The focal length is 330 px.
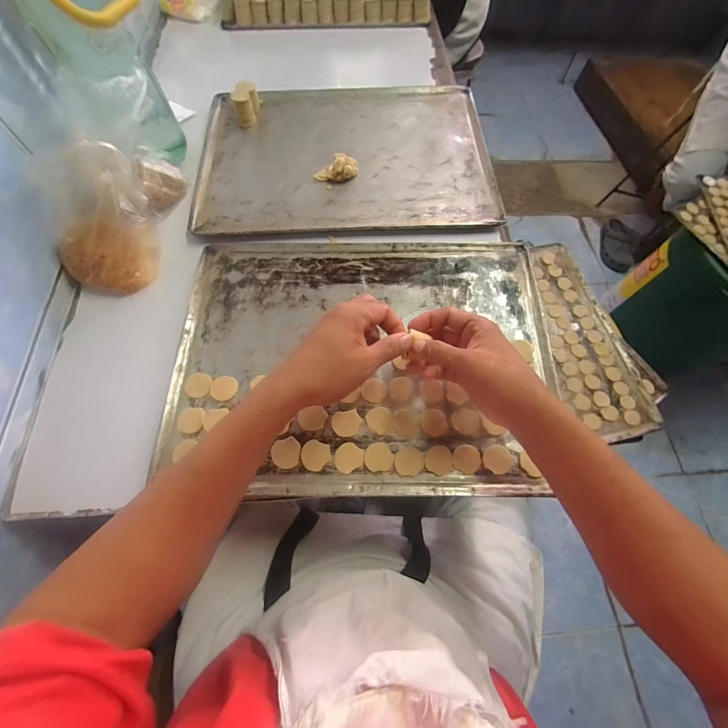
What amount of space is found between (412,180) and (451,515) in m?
0.571

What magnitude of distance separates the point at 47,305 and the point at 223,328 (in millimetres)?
219

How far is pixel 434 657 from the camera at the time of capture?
0.235 metres

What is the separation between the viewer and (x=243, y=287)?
45.2cm

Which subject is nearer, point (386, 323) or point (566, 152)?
point (386, 323)

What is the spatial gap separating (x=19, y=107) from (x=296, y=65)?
677 mm

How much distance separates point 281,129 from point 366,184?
0.189 meters

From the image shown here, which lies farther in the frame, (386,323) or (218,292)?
(218,292)

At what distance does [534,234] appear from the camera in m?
1.582

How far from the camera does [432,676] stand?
228 millimetres

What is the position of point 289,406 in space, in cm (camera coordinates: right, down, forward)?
(-6.3, 3.7, 28.3)

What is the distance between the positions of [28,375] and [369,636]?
0.462 m

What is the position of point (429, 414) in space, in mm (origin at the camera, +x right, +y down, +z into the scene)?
(75, 58, 382)

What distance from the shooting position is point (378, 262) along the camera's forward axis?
0.462 m

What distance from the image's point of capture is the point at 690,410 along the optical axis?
48.96 inches

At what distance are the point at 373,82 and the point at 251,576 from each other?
1128 millimetres

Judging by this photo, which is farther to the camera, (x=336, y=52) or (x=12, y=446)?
(x=336, y=52)

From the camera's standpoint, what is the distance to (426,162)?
21.30 inches

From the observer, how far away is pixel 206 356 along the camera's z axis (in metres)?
0.410

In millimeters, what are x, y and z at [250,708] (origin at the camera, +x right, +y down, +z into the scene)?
(-75, 228, 220)

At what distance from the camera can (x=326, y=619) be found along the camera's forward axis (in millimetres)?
301

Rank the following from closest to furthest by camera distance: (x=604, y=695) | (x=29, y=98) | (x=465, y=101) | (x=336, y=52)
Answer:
1. (x=29, y=98)
2. (x=465, y=101)
3. (x=336, y=52)
4. (x=604, y=695)

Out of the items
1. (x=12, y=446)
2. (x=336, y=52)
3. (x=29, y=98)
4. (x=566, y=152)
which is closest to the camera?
(x=12, y=446)
